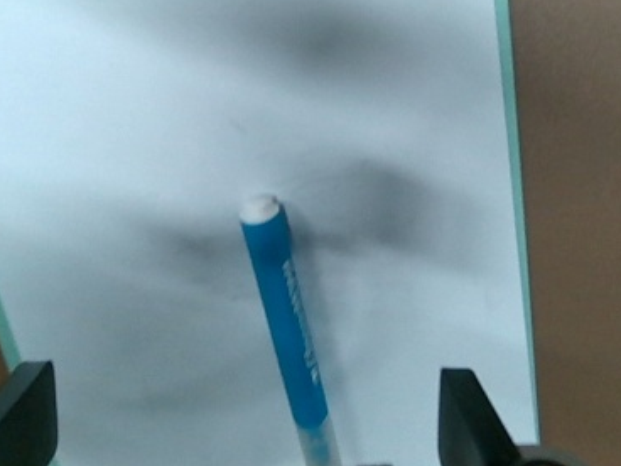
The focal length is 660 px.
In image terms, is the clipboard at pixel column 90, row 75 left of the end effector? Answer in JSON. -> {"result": true}
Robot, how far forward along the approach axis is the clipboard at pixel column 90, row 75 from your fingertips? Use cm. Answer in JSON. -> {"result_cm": 8.6}
